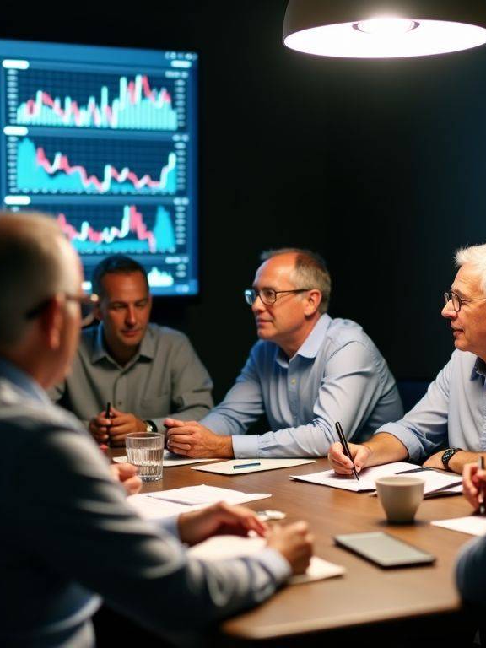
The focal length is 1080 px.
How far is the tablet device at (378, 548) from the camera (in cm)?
196.3
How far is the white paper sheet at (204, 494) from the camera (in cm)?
254.5
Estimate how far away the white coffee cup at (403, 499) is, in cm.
221.1
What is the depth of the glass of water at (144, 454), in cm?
275.4
